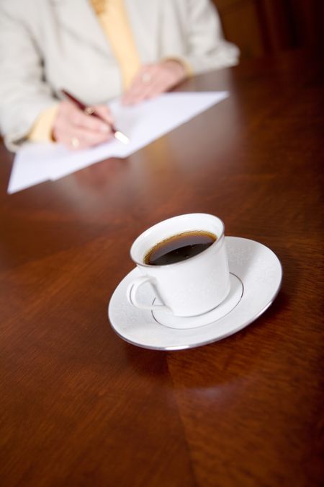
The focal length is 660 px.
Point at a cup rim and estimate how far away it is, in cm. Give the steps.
Pixel: (186, 260)
Endpoints: (130, 257), (224, 229)
Span in pixels = sqrt((224 - 130)**2 + (257 - 229)**2) = 98 px
Real span ~ 7.7 cm
Depth = focal length * real span / span in pixels = 660 * 7.7 / 98 = 51.9 cm
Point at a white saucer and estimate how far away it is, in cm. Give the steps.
Pixel: (233, 320)
Endpoints: (119, 335), (281, 273)
Span in pixels = sqrt((281 - 119)**2 + (335 - 273)**2) = 173 px
Real span ~ 13.9 cm
Depth = focal length * real span / span in pixels = 660 * 13.9 / 173 = 53.0 cm
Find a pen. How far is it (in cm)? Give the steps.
Pixel: (96, 115)
Endpoints: (61, 89), (129, 142)
Span in pixels = sqrt((129 - 61)**2 + (142 - 89)**2) = 86 px
Real span ~ 14.2 cm
Depth = focal length * real span / span in pixels = 660 * 14.2 / 86 = 109.0 cm
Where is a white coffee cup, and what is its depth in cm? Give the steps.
Pixel: (184, 275)
Endpoints: (153, 309), (219, 218)
Span in pixels = sqrt((219 - 153)**2 + (309 - 218)**2) = 112 px
Real span ~ 8.9 cm
Depth = focal length * real span / span in pixels = 660 * 8.9 / 112 = 52.4 cm
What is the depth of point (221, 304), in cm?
53.8
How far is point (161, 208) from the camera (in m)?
0.77
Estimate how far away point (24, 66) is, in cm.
154.1
